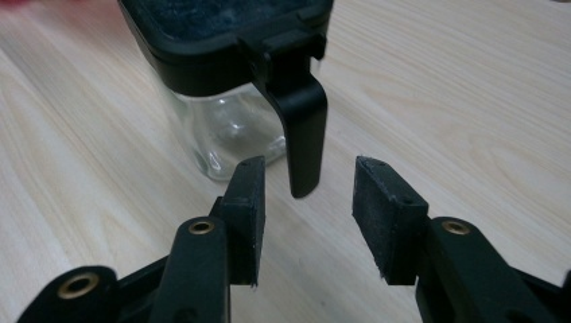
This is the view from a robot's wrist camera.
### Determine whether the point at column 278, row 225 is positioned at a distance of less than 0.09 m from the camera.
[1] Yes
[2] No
2

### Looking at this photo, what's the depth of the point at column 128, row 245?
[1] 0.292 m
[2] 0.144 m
2

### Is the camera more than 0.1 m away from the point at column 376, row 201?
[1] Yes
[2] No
2

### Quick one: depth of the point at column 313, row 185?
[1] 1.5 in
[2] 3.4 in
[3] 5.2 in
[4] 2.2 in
3

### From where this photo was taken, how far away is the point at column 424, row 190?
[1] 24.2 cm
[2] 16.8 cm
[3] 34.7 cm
2

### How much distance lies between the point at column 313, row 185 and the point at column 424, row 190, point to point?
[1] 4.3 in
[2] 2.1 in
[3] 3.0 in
3

